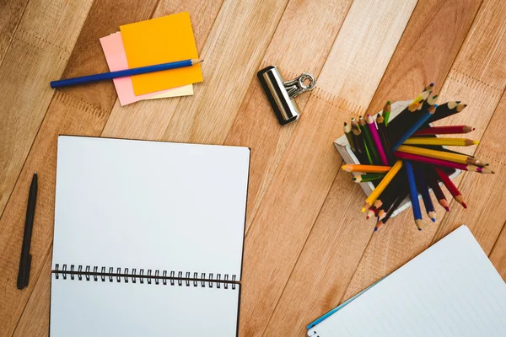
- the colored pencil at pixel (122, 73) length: 170 millimetres
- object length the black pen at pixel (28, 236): 131 millimetres
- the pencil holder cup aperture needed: 101 millimetres
